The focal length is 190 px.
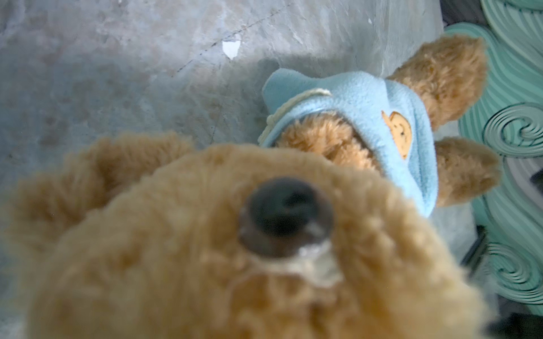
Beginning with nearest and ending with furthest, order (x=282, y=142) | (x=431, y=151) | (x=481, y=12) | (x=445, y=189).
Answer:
(x=282, y=142), (x=431, y=151), (x=445, y=189), (x=481, y=12)

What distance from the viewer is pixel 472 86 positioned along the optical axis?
158mm

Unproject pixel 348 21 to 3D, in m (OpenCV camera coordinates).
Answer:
(0.110, -0.195, 0.259)

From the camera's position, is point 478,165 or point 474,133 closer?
point 478,165

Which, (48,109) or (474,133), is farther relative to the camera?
(474,133)

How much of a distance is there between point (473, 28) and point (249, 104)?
2.127 ft

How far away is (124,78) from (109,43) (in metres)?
0.02

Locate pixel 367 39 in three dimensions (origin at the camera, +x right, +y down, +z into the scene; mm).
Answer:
(147, -185, 280)

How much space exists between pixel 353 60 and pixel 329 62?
51 mm

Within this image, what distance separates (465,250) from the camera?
0.43 m

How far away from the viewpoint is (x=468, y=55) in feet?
0.51

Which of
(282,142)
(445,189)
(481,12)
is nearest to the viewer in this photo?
(282,142)

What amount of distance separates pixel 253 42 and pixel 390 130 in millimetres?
143

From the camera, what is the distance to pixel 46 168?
108 millimetres

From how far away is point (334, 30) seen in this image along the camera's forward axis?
24.4cm

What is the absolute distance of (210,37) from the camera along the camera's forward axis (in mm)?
161

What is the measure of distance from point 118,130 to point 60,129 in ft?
0.09

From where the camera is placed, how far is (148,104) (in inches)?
5.33

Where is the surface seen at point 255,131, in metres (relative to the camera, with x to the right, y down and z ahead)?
(-0.011, -0.037, 0.177)

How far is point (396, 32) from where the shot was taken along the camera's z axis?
326mm

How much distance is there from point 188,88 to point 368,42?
10.92 inches

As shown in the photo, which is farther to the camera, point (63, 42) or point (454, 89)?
point (454, 89)

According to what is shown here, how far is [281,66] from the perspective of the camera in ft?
0.65
